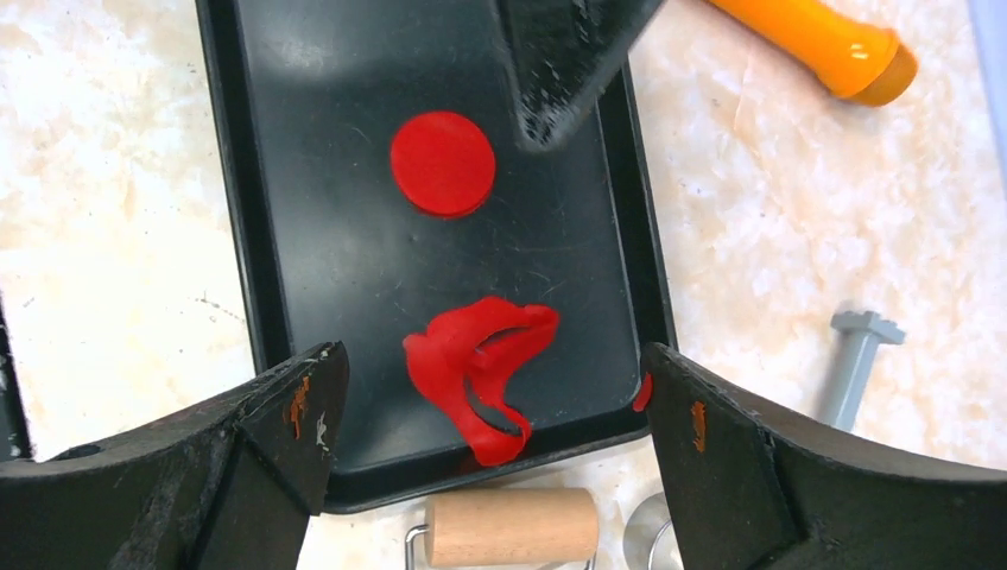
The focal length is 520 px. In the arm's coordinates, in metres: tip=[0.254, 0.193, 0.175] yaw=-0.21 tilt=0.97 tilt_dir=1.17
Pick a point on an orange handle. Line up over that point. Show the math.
Orange handle: pixel (854, 54)
Going straight down, the gripper lands at: (424, 342)
Gap right in the image ≈ 0.279 m
Gap up in the image ≈ 0.192 m
Image right, in the arm's axes = (cos(yaw), sin(yaw)) = (cos(-0.21), sin(-0.21)) = (0.978, -0.208)
Image up, in the arm's axes = (-sin(yaw), cos(yaw)) = (0.208, 0.978)
Move = gap right × image right + gap up × image up = 0.279 × (0.978, -0.208) + 0.192 × (0.208, 0.978) = (0.313, 0.130) m
Goal = tip + move = (0.254, 0.193) + (0.313, 0.130) = (0.567, 0.323) m
Length of the move = √(0.313² + 0.130²) = 0.339 m
Already lined up (within 0.02 m)? 0.339 ≥ 0.02, so no
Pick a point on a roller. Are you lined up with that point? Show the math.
Roller: pixel (494, 527)
Going straight down, the gripper lands at: (424, 342)
Gap right in the image ≈ 0.034 m
Gap up in the image ≈ -0.099 m
Image right, in the arm's axes = (cos(yaw), sin(yaw)) = (cos(-0.21), sin(-0.21)) = (0.978, -0.208)
Image up, in the arm's axes = (-sin(yaw), cos(yaw)) = (0.208, 0.978)
Move = gap right × image right + gap up × image up = 0.034 × (0.978, -0.208) + (-0.099) × (0.208, 0.978) = (0.013, -0.104) m
Goal = tip + move = (0.254, 0.193) + (0.013, -0.104) = (0.267, 0.089) m
Length of the move = √(0.013² + (-0.104)²) = 0.105 m
Lined up (within 0.02 m)? 0.105 ≥ 0.02, so no
